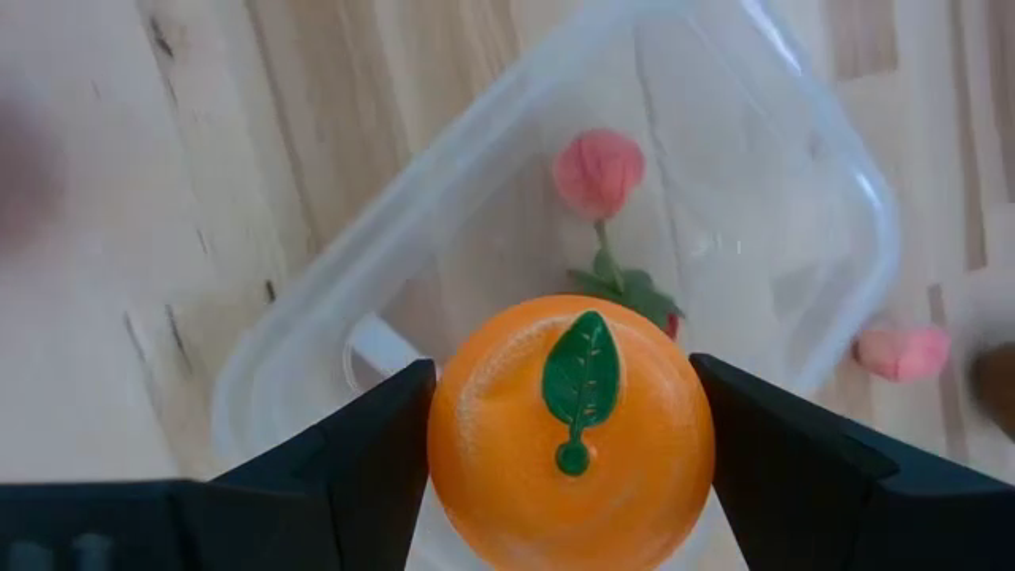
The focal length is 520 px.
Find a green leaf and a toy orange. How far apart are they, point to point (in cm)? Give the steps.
Green leaf: pixel (582, 362), depth ≈ 7.9 cm
Toy orange: pixel (573, 444), depth ≈ 7.7 cm
Offset in the image plane ≈ 1.2 cm
Depth offset = 7.9 − 7.7 = 0.2 cm
Total distance = √(offset in the image plane² + depth offset²) = √(1.2² + 0.2²) = 1.2 cm
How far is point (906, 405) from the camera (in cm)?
23.7
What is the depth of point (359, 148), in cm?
15.4
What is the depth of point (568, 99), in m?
0.174
